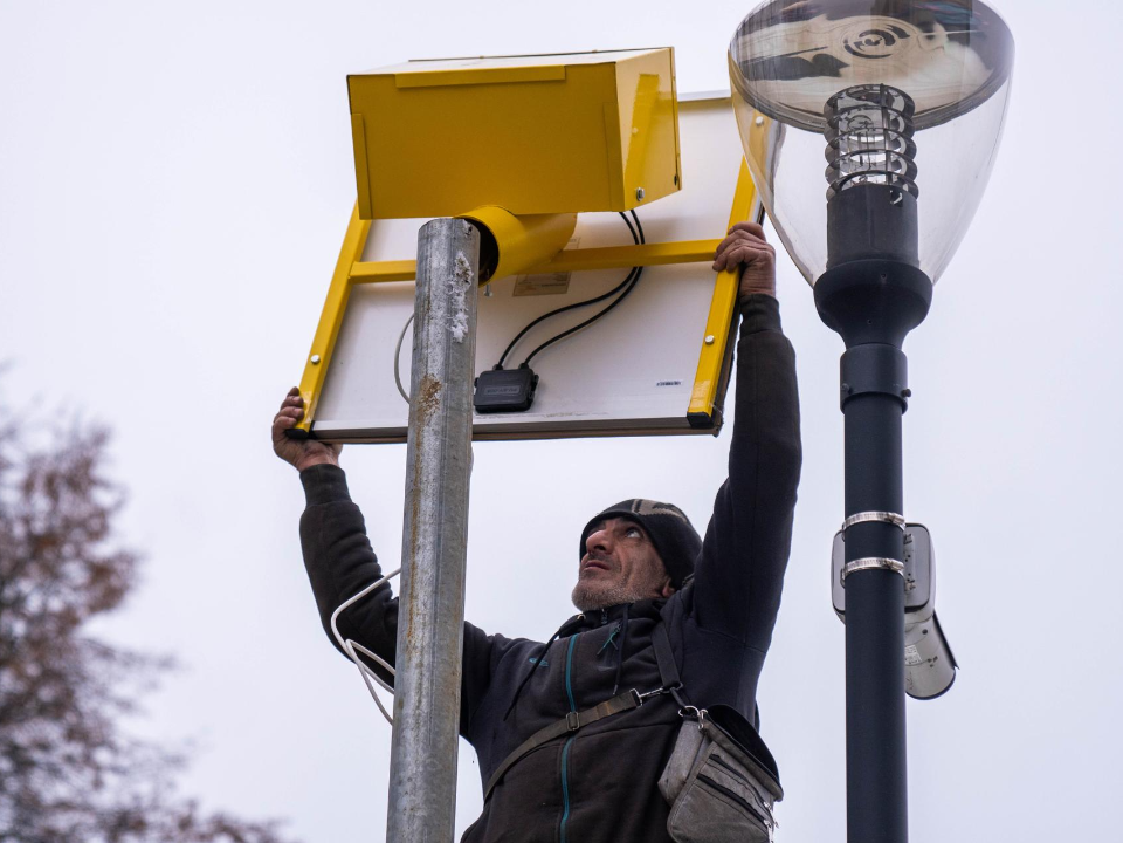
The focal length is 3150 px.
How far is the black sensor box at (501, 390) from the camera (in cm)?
893.0
